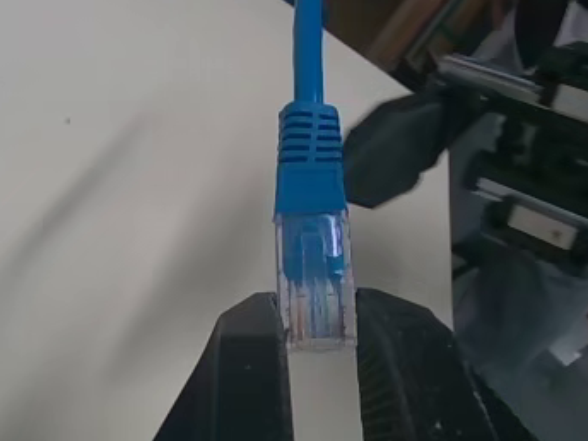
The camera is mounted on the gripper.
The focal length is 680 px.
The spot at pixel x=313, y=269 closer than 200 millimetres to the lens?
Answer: yes
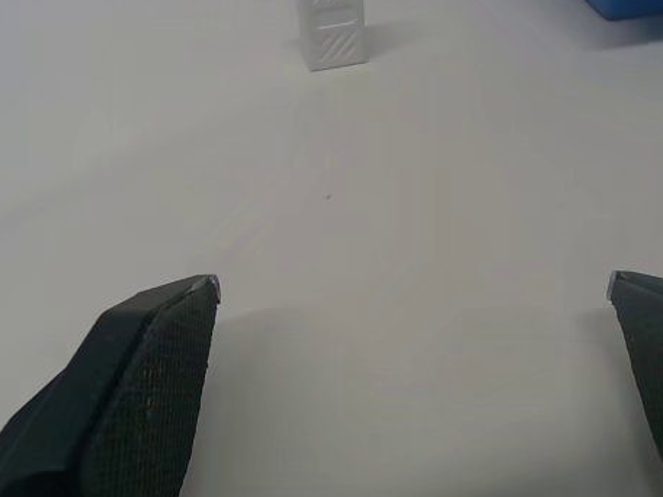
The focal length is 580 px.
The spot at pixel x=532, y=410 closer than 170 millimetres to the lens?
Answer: yes
